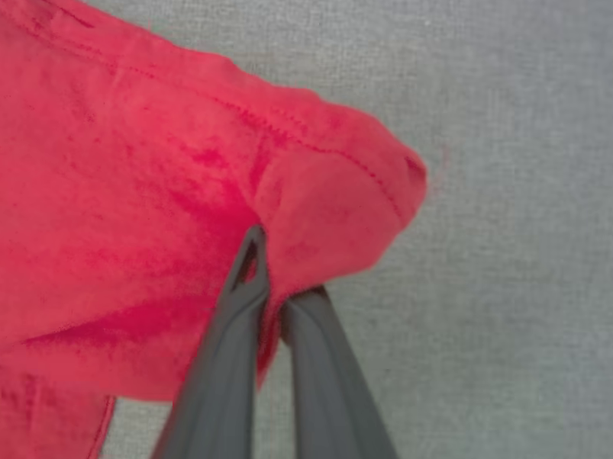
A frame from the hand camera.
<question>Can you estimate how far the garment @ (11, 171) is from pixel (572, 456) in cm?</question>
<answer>29.3 cm</answer>
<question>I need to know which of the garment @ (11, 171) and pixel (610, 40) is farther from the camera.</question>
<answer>pixel (610, 40)</answer>
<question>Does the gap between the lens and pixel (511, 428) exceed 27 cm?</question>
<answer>no</answer>
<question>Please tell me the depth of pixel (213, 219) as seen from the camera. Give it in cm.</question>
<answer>15.3 cm</answer>
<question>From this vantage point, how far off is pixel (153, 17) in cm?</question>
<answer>15.8 cm</answer>
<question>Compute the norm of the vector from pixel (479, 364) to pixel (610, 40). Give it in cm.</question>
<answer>18.3 cm</answer>
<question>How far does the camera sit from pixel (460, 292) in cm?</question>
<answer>18.1 cm</answer>
